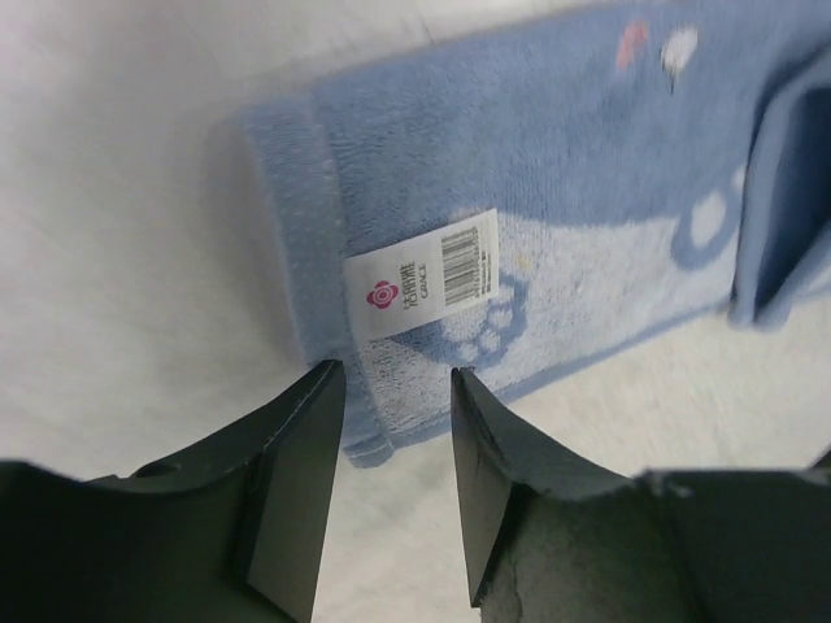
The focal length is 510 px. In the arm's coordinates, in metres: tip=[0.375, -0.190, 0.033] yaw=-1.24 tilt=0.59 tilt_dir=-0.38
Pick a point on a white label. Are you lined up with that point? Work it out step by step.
White label: at (408, 284)
Going straight down, the gripper lands at: (383, 358)
Gap right in the picture ≈ 0.007 m
Gap up in the picture ≈ 0.025 m
Picture right, in the arm's axes = (cos(yaw), sin(yaw)) = (cos(-1.24), sin(-1.24)) = (0.325, -0.946)
Picture up, in the arm's axes = (-sin(yaw), cos(yaw)) = (0.946, 0.325)
Move = gap right × picture right + gap up × picture up = 0.007 × (0.325, -0.946) + 0.025 × (0.946, 0.325) = (0.026, 0.002) m
New position = tip + move = (0.375, -0.190) + (0.026, 0.002) = (0.401, -0.188) m
Distance to move = √(0.026² + 0.002²) = 0.026 m
Lined up (within 0.02 m)? 0.026 ≥ 0.02, so no
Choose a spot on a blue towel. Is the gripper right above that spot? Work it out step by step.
Blue towel: at (601, 126)
Going straight down, the gripper lands at: (383, 358)
Gap right in the picture ≈ 0.068 m
Gap up in the picture ≈ 0.066 m
Picture right, in the arm's axes = (cos(yaw), sin(yaw)) = (cos(-1.24), sin(-1.24)) = (0.325, -0.946)
Picture up, in the arm's axes = (-sin(yaw), cos(yaw)) = (0.946, 0.325)
Move = gap right × picture right + gap up × picture up = 0.068 × (0.325, -0.946) + 0.066 × (0.946, 0.325) = (0.085, -0.043) m
New position = tip + move = (0.375, -0.190) + (0.085, -0.043) = (0.460, -0.233) m
Distance to move = √(0.085² + (-0.043)²) = 0.095 m
Lined up (within 0.02 m)? 0.095 ≥ 0.02, so no
